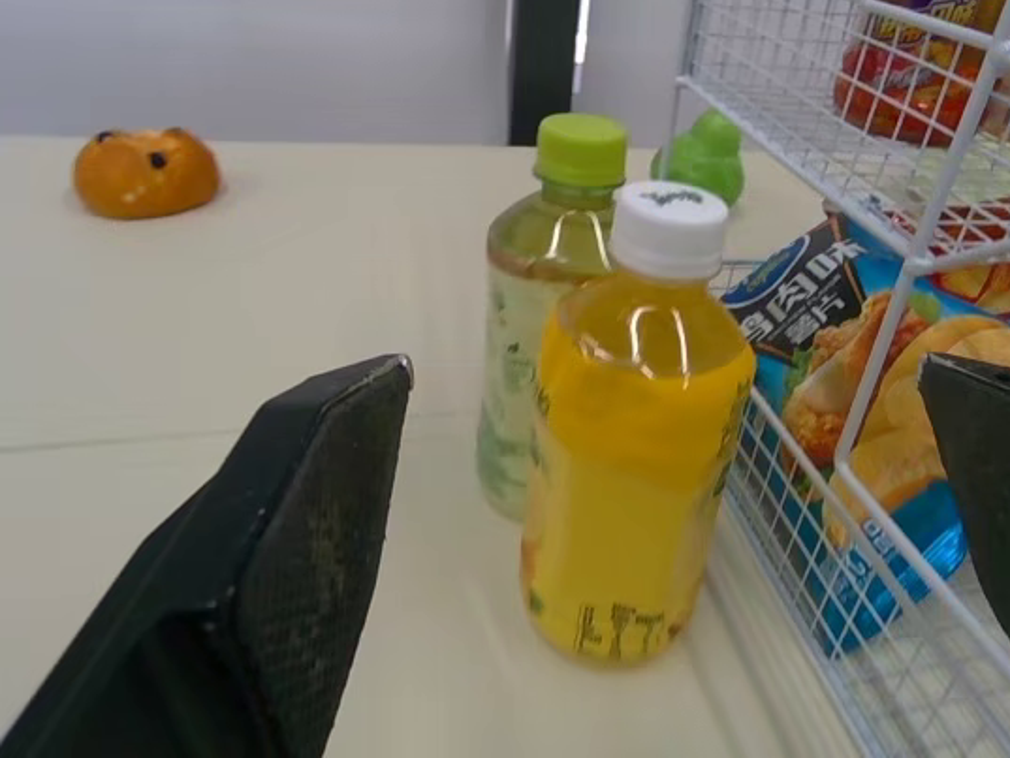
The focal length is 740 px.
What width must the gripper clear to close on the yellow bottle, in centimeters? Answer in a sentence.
The yellow bottle measures 6.0 cm across.
